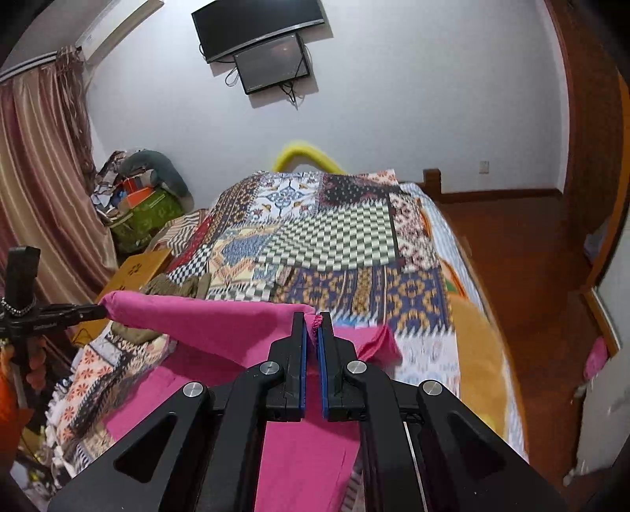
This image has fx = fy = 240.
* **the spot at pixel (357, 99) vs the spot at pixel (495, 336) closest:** spot at pixel (495, 336)
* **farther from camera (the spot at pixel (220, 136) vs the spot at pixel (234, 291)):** spot at pixel (220, 136)
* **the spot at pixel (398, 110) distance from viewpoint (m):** 1.153
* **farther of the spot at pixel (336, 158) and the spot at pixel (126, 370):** spot at pixel (336, 158)
